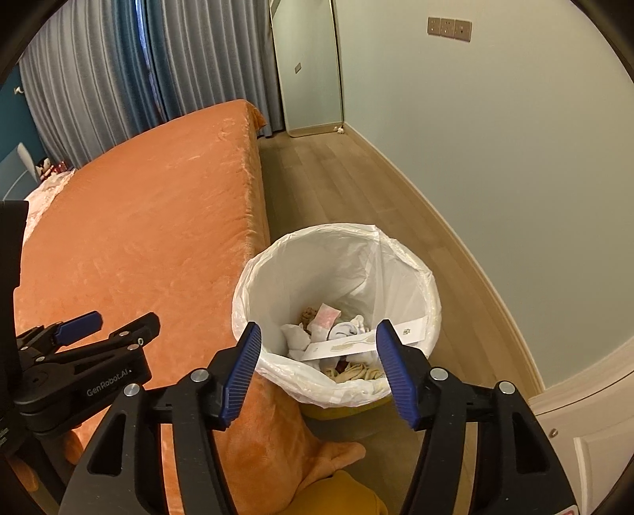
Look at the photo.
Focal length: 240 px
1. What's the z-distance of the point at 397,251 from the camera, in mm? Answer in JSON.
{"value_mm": 346}
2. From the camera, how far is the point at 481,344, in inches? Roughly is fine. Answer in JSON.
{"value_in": 29}
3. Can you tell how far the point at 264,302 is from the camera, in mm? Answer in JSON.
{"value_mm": 339}
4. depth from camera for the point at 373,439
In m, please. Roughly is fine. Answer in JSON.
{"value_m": 0.59}
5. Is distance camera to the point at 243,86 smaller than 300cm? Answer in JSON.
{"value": true}
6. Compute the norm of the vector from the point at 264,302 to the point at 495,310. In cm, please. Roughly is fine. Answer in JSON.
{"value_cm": 89}
